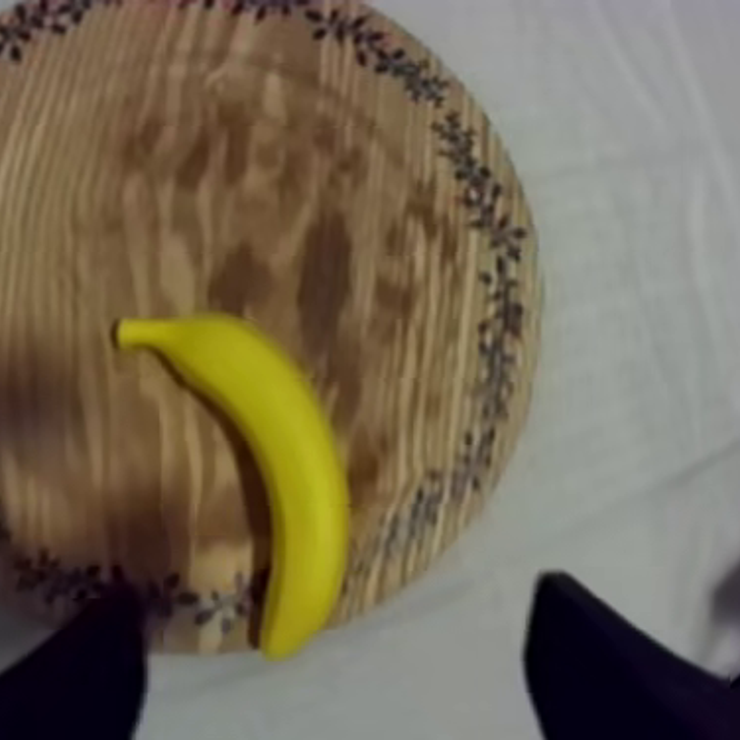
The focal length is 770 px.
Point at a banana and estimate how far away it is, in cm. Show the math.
Location: (227, 359)
Edge pixels: (193, 318), (330, 612)
Span in the image = sqrt((330 - 193)**2 + (612 - 318)**2) = 324 px
Actual span ~ 14.3 cm
Depth = focal length * actual span / span in the image = 770 * 14.3 / 324 = 34.0 cm
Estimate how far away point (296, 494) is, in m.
0.326
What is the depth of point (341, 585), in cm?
32.8
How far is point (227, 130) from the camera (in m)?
0.357
